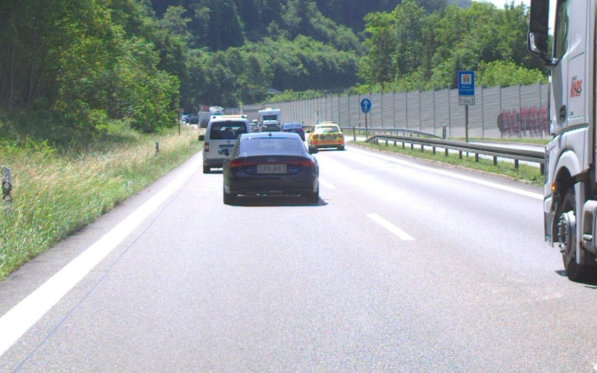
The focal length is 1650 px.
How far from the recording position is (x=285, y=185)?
3115 centimetres

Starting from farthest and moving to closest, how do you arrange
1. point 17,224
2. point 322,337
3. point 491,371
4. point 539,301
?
point 17,224 → point 539,301 → point 322,337 → point 491,371

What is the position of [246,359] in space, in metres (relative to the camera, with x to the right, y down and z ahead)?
(-0.34, 1.13, 10.84)

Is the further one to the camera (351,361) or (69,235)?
(69,235)

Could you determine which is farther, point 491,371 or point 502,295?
point 502,295

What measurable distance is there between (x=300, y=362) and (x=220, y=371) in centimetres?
77

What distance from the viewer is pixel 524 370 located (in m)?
10.4

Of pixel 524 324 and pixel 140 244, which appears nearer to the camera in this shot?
pixel 524 324

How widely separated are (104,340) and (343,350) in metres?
1.79

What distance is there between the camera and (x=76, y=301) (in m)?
14.5

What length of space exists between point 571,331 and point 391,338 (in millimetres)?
1585

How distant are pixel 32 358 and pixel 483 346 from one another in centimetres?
313

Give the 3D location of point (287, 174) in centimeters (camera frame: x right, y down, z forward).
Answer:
(-21, -21, 3118)

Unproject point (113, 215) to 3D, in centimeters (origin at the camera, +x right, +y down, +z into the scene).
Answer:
(-318, 50, 2833)

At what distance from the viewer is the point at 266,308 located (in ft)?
45.9

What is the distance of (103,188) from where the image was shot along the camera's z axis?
95.7ft

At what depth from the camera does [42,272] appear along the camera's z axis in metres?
17.2

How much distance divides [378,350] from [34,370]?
2.42 metres

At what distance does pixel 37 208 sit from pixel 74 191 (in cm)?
182

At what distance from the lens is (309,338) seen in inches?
468

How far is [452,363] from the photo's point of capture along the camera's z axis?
10.7m

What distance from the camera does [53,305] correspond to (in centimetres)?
1409

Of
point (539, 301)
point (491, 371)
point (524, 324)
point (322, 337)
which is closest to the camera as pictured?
point (491, 371)
